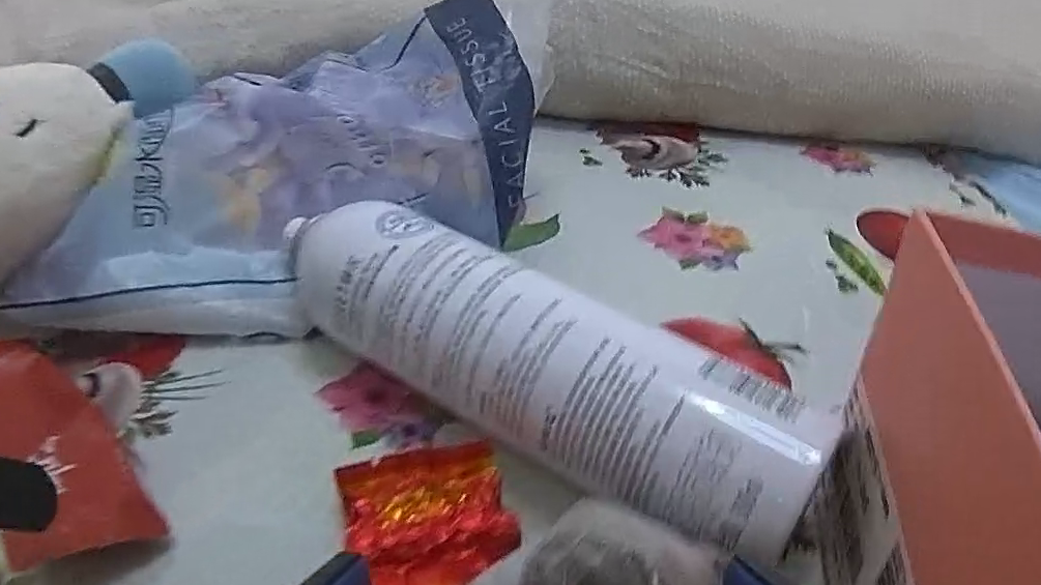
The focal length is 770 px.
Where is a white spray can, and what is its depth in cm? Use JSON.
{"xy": [641, 417], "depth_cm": 22.3}
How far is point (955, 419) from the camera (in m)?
0.158
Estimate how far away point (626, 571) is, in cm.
18.3
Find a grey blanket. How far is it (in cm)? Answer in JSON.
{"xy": [745, 6], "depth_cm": 47.7}
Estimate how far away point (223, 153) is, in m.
0.309
